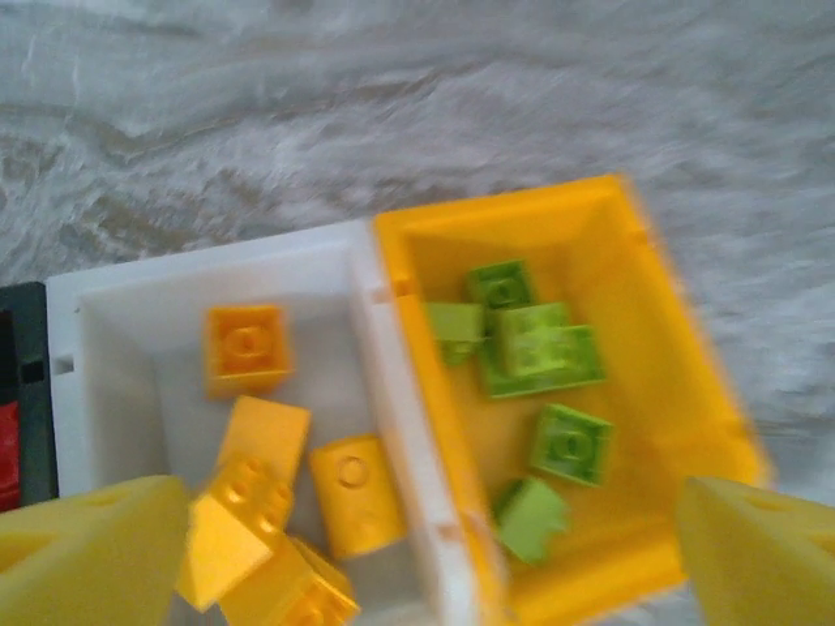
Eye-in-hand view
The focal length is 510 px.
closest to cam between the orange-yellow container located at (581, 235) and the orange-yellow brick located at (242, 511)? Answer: the orange-yellow brick
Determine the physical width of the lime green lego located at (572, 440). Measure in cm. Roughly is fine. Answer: 3 centimetres
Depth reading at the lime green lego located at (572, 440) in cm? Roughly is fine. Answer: 25 centimetres
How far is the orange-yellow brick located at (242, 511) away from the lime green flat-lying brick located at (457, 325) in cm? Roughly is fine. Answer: 12 centimetres
